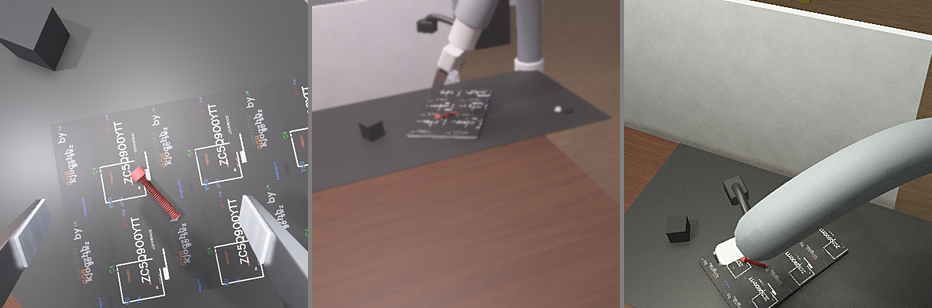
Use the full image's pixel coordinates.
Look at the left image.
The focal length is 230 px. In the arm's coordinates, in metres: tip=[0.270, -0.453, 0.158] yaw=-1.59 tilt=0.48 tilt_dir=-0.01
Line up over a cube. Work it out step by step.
Cube: pixel (31, 31)
Going straight down, the gripper lands at: (148, 194)
Gap right in the image ≈ -0.091 m
Gap up in the image ≈ 0.131 m
Image right, in the arm's axes = (cos(yaw), sin(yaw)) = (cos(-1.59), sin(-1.59)) = (-0.019, -1.000)
Image up, in the arm's axes = (-sin(yaw), cos(yaw)) = (1.000, -0.019)
Move = gap right × image right + gap up × image up = -0.091 × (-0.019, -1.000) + 0.131 × (1.000, -0.019) = (0.133, 0.089) m
Goal = tip + move = (0.270, -0.453) + (0.133, 0.089) = (0.403, -0.364) m
Distance to move = √(0.133² + 0.089²) = 0.160 m
Lined up before the move (within 0.02 m)? 0.160 ≥ 0.02, so no
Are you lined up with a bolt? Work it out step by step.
Bolt: pixel (155, 192)
Going straight down, the gripper lands at: (148, 194)
Gap right in the image ≈ 0.006 m
Gap up in the image ≈ 0.002 m
Image right, in the arm's axes = (cos(yaw), sin(yaw)) = (cos(-1.59), sin(-1.59)) = (-0.019, -1.000)
Image up, in the arm's axes = (-sin(yaw), cos(yaw)) = (1.000, -0.019)
Move = gap right × image right + gap up × image up = 0.006 × (-0.019, -1.000) + 0.002 × (1.000, -0.019) = (0.002, -0.006) m
Goal = tip + move = (0.270, -0.453) + (0.002, -0.006) = (0.272, -0.459) m
Distance to move = √(0.002² + (-0.006)²) = 0.006 m
Lined up (within 0.02 m)? 0.006 < 0.02, so yes
